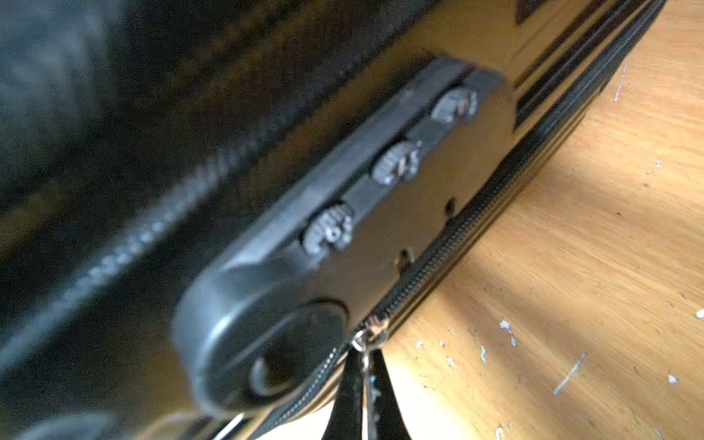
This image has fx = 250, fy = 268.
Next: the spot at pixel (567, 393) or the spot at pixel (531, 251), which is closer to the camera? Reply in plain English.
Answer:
The spot at pixel (567, 393), it seems.
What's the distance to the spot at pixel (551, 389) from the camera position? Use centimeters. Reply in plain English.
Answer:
15.6cm or so.
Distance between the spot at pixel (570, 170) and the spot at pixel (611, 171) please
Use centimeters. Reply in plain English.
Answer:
I'd say 2.7cm.
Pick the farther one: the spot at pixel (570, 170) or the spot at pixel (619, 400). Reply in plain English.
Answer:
The spot at pixel (570, 170) is more distant.
